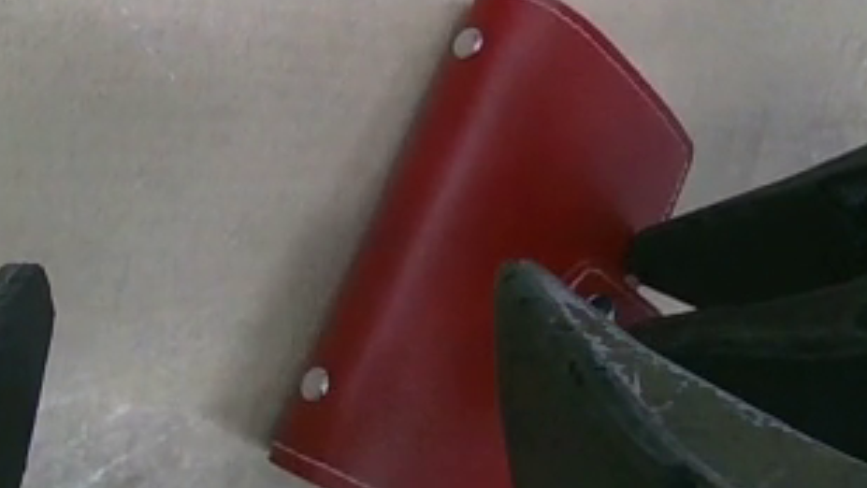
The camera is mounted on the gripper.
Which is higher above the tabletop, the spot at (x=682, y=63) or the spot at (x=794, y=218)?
The spot at (x=794, y=218).
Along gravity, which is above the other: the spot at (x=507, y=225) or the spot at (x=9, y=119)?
The spot at (x=507, y=225).
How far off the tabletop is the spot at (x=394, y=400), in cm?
Approx. 2.0 centimeters.
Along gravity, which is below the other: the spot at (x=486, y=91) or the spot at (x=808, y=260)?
The spot at (x=486, y=91).
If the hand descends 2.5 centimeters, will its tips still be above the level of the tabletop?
Yes.
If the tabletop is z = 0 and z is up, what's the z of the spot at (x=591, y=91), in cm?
Approx. 2.2 centimeters.
